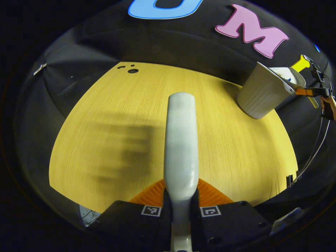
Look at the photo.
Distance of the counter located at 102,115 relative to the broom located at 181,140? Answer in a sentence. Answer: The actual distance between the broom located at 181,140 and the counter located at 102,115 is close to 285mm.
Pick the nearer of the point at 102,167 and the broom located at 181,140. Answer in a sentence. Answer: From the camera's viewpoint, the closer of the point at 102,167 and the broom located at 181,140 is the broom located at 181,140.
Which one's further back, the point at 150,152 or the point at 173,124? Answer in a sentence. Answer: Between the point at 150,152 and the point at 173,124, the greater distance from the camera belongs to the point at 150,152.
